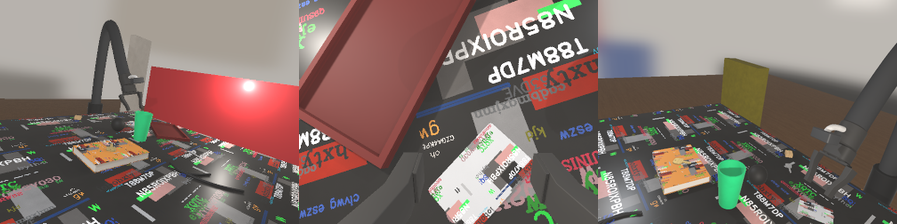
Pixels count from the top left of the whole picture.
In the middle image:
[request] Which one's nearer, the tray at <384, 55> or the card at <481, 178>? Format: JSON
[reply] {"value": "card"}
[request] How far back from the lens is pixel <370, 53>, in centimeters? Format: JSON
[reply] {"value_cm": 23.8}
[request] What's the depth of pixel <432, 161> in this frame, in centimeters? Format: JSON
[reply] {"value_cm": 19.8}
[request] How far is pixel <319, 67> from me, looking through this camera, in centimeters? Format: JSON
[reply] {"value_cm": 24.7}
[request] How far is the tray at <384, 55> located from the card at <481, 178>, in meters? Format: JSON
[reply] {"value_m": 0.168}
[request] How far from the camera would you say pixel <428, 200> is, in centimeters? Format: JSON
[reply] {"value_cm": 19.2}
